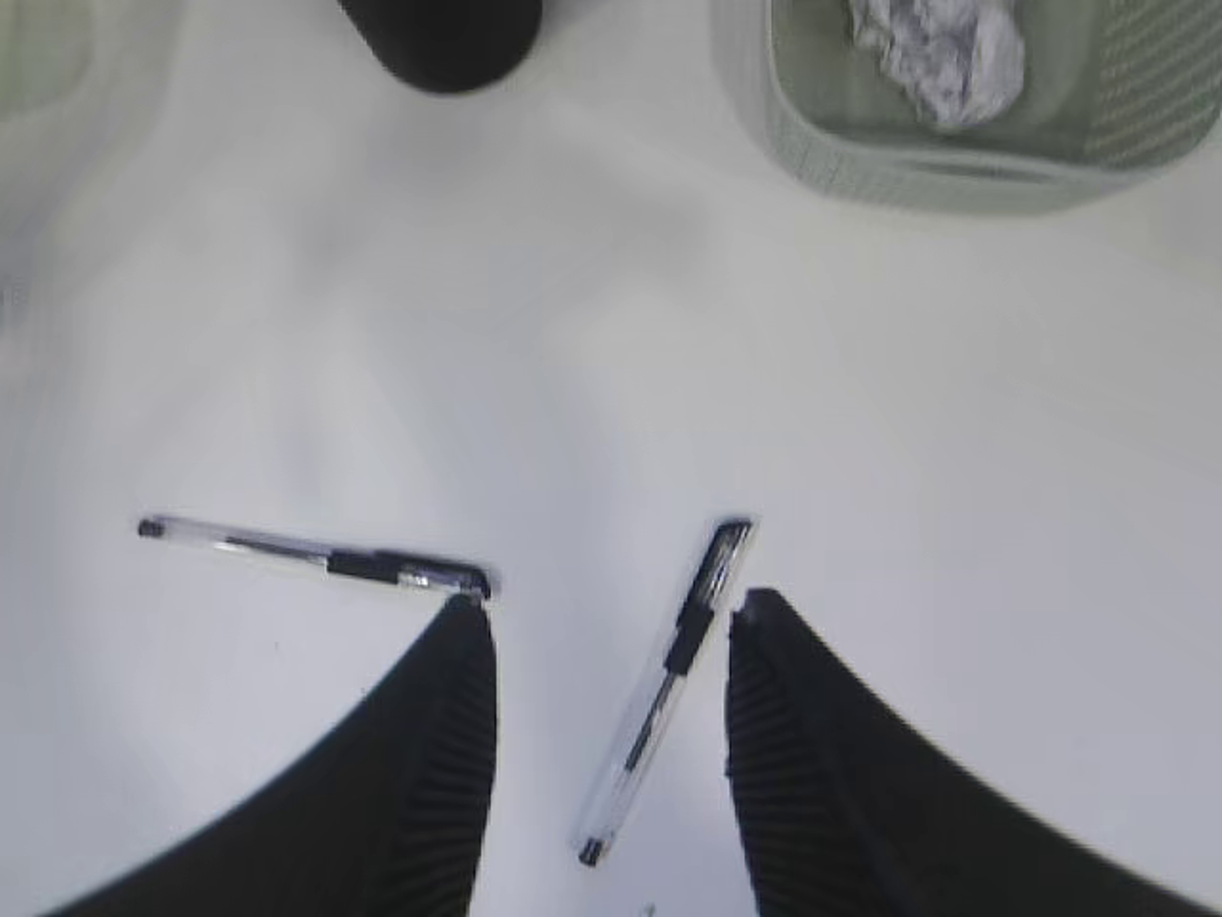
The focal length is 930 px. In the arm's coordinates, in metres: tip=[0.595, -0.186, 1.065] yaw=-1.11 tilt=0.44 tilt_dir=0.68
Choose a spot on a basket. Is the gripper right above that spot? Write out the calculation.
Basket: at (1121, 96)
Going straight down, the gripper lands at: (659, 486)
Offset right in the image ~ 0.182 m
Offset up in the image ~ 0.154 m
Image right, in the arm's axes = (cos(yaw), sin(yaw)) = (cos(-1.11), sin(-1.11)) = (0.445, -0.896)
Image up, in the arm's axes = (-sin(yaw), cos(yaw)) = (0.896, 0.445)
Move = offset right * image right + offset up * image up = 0.182 * (0.445, -0.896) + 0.154 * (0.896, 0.445) = (0.219, -0.095) m
New position = tip + move = (0.595, -0.186) + (0.219, -0.095) = (0.814, -0.281) m
Distance to move = sqrt(0.219**2 + (-0.095)**2) = 0.239 m
Lined up (within 0.02 m)? 0.239 >= 0.02, so no
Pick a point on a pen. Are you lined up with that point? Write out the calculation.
Pen: at (646, 717)
Going straight down, the gripper lands at: (659, 486)
Offset right in the image ~ -0.006 m
Offset up in the image ~ -0.092 m
Image right, in the arm's axes = (cos(yaw), sin(yaw)) = (cos(-1.11), sin(-1.11)) = (0.445, -0.896)
Image up, in the arm's axes = (-sin(yaw), cos(yaw)) = (0.896, 0.445)
Move = offset right * image right + offset up * image up = -0.006 * (0.445, -0.896) + (-0.092) * (0.896, 0.445) = (-0.085, -0.036) m
New position = tip + move = (0.595, -0.186) + (-0.085, -0.036) = (0.510, -0.222) m
Distance to move = sqrt((-0.085)**2 + (-0.036)**2) = 0.092 m
Lined up (within 0.02 m)? 0.092 >= 0.02, so no
